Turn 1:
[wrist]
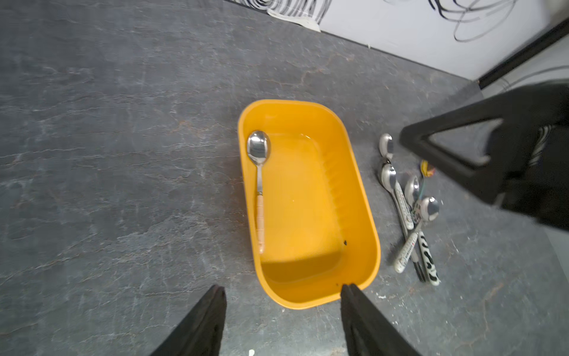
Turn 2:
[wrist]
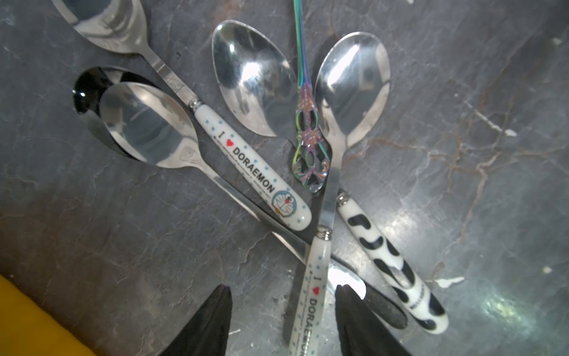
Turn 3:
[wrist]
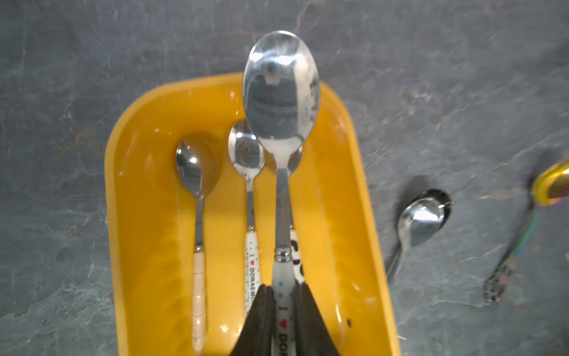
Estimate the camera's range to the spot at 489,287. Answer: About 20.3 cm
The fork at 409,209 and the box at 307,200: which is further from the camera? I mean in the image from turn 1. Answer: The fork
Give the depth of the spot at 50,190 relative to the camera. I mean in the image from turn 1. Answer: About 22.5 cm
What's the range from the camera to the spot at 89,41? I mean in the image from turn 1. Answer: About 29.3 cm
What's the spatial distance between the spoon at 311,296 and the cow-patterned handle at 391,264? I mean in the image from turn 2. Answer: About 4.5 cm
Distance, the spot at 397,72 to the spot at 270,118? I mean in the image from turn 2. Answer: About 7.4 cm
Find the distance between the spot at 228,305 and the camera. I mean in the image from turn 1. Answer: About 24.2 cm
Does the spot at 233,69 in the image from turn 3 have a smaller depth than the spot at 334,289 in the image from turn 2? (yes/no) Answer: No
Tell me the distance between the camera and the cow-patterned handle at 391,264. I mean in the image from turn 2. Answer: About 10.5 cm
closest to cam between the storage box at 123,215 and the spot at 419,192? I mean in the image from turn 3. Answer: The storage box at 123,215
